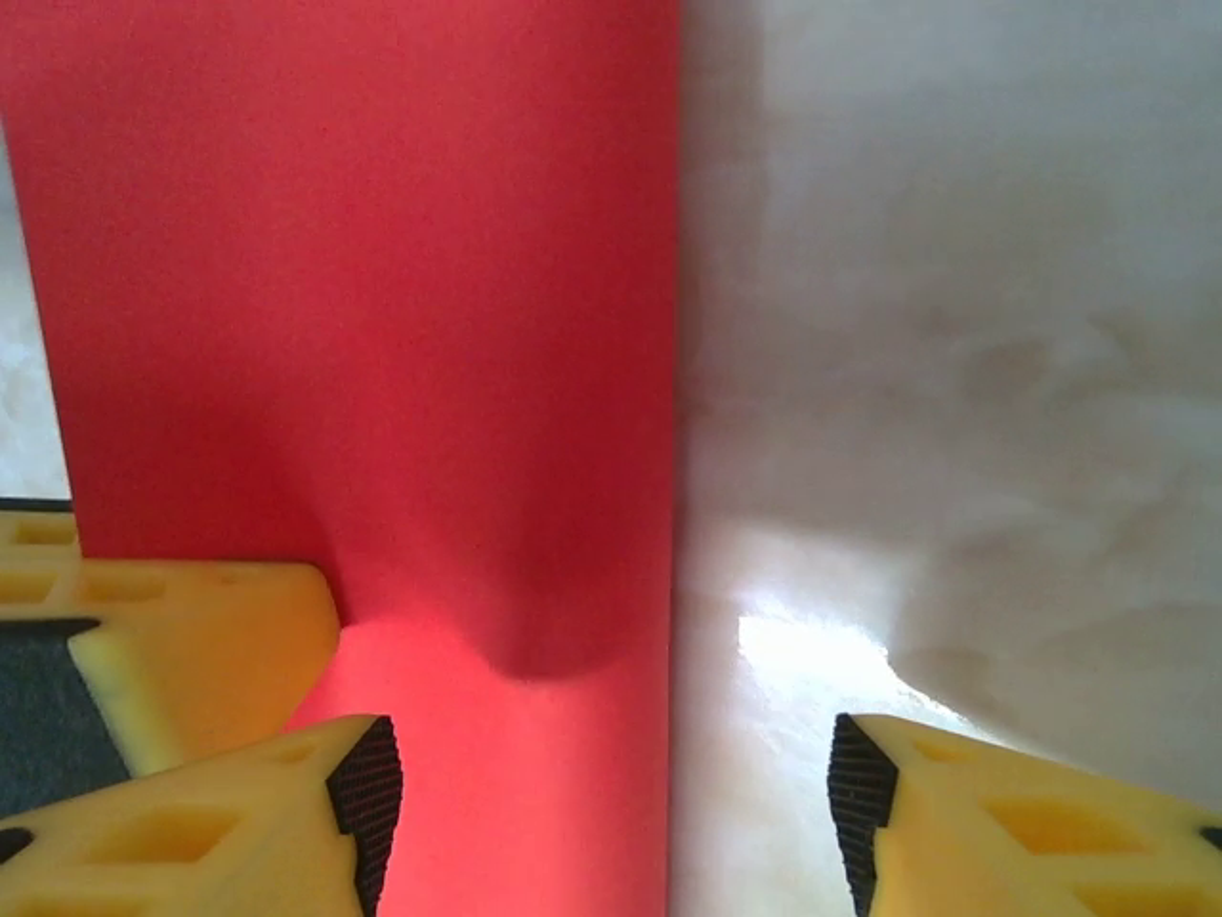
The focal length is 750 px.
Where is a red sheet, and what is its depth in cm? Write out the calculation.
Location: (354, 243)
Opposite edges: (69, 458), (671, 458)
Apparent span = 671 - 69 = 602 px
Real span ≈ 8.8 cm
Distance = focal length × real span / apparent span = 750 × 8.8 / 602 = 11.0 cm
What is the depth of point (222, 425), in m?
0.112
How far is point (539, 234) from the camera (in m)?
0.099
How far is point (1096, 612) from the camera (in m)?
0.088
